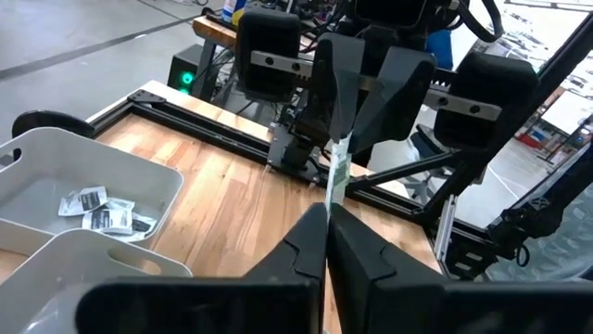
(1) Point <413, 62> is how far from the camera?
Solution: I'd estimate 17.7 centimeters.
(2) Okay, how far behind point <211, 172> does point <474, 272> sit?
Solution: My estimate is 21.7 centimeters.
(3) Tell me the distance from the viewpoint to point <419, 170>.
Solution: I'd say 67.3 centimeters.
